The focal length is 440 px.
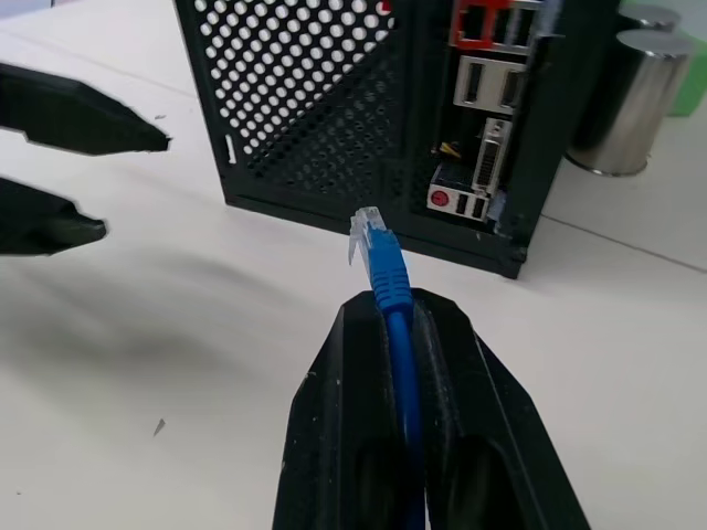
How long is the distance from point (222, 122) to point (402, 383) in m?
0.214

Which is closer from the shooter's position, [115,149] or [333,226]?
[115,149]

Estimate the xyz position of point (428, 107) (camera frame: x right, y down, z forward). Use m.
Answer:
(0.036, -0.072, 0.197)

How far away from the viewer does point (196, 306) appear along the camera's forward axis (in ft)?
0.744

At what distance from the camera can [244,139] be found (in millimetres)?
247

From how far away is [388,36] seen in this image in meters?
0.182

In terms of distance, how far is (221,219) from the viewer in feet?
0.927

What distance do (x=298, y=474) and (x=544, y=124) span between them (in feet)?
0.579

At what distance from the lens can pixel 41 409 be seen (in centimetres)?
18.7

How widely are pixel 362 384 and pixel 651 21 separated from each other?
34.8 centimetres

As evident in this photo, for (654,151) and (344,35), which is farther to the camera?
(654,151)

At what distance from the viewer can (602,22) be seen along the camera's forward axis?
0.500 feet

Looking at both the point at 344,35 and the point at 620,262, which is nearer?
the point at 344,35

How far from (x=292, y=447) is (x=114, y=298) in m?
0.205

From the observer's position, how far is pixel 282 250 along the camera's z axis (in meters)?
0.261

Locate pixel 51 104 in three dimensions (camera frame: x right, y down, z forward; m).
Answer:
(-0.108, -0.059, 0.157)

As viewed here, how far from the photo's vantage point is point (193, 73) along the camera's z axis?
8.98 inches
